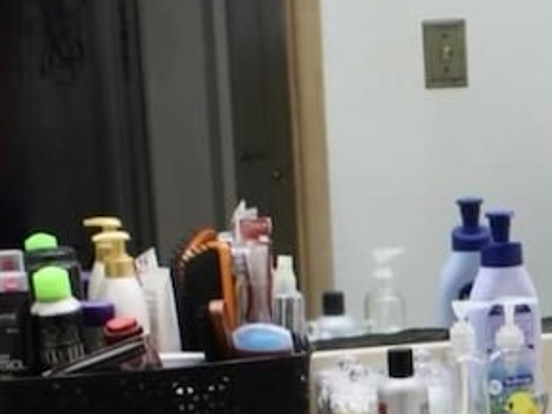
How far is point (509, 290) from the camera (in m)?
2.121
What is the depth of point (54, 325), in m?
1.918
